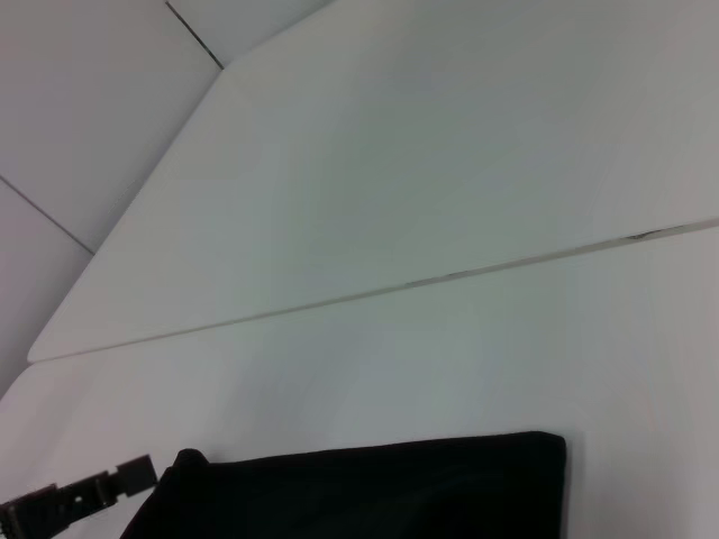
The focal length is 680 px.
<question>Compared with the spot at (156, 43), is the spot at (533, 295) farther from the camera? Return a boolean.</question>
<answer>False</answer>
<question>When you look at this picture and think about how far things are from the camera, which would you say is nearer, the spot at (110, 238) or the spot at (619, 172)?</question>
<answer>The spot at (619, 172)</answer>
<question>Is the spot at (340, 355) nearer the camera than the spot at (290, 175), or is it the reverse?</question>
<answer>The spot at (340, 355)</answer>
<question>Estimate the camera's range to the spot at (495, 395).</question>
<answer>13.5 inches</answer>
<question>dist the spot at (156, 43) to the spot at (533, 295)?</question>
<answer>33.2 inches</answer>
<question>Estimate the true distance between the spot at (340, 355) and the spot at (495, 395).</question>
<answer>5.0 inches</answer>
